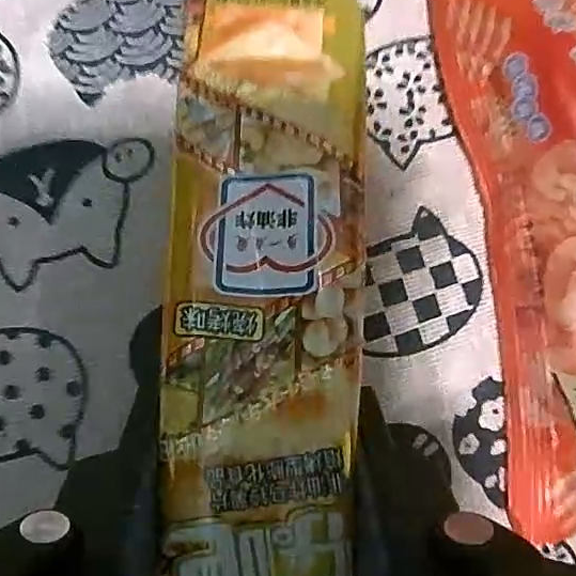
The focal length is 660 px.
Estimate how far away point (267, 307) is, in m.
0.107
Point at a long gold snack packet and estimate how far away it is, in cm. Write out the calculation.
Location: (286, 331)
Opposite edges: (160, 440), (352, 449)
Apparent size = sqrt((352 - 160)^2 + (449 - 440)^2) = 192 px
Physical size: about 3.1 cm
Distance from the camera = focal length * physical size / apparent size = 660 * 3.1 / 192 = 10.7 cm
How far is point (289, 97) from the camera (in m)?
0.115
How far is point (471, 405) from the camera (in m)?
0.153
